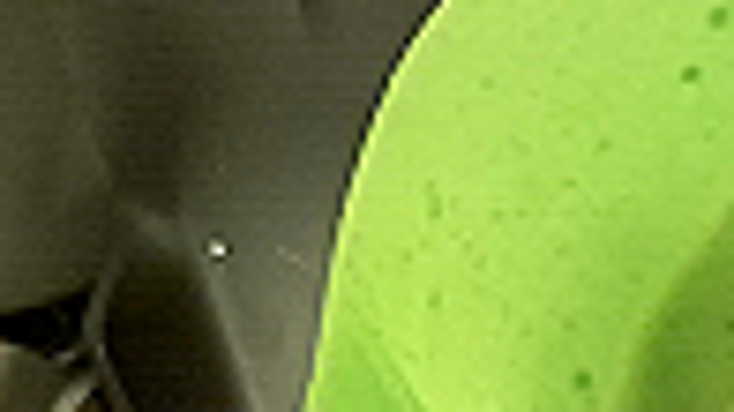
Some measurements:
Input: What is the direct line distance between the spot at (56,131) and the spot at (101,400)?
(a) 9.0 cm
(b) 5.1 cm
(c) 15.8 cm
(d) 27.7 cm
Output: c
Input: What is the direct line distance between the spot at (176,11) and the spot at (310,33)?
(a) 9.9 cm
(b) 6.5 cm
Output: b
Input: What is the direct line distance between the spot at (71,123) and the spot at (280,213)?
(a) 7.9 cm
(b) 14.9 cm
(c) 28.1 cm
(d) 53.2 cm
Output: b
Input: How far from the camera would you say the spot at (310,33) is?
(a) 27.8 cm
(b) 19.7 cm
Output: a
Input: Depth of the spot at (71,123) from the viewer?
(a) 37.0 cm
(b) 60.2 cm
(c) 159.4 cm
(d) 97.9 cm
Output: a
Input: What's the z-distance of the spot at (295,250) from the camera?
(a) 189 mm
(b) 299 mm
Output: b
